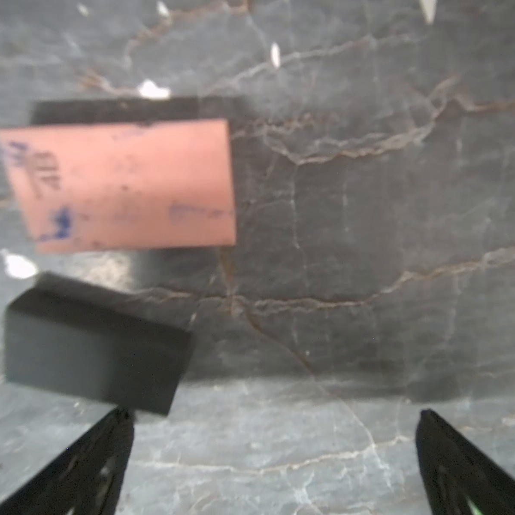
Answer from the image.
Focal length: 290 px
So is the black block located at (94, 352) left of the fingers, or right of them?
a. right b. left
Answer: b.
